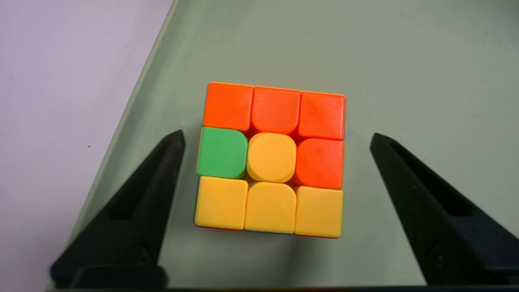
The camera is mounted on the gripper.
**Question:** How wide does the cube at <271, 160> measure in centimeters? Roughly is fine.
**Answer:** Approximately 2 centimetres

**Question:** The cube at <271, 160> — depth in centimeters? Roughly is fine.
**Answer:** Approximately 10 centimetres

